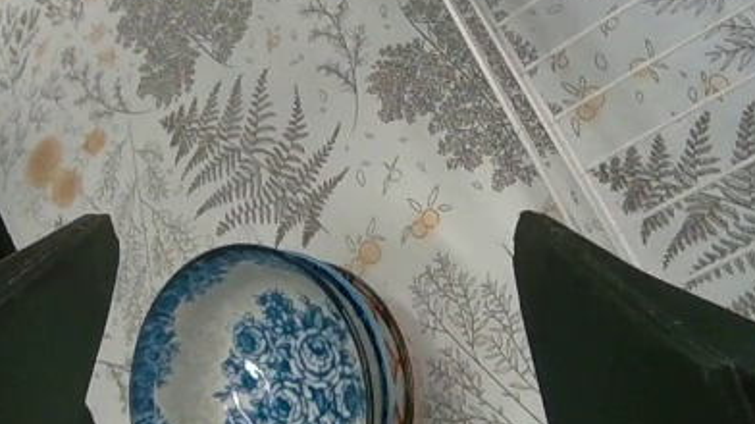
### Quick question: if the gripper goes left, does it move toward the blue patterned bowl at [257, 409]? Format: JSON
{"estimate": true}

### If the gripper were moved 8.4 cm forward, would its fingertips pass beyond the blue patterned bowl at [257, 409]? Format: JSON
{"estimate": true}

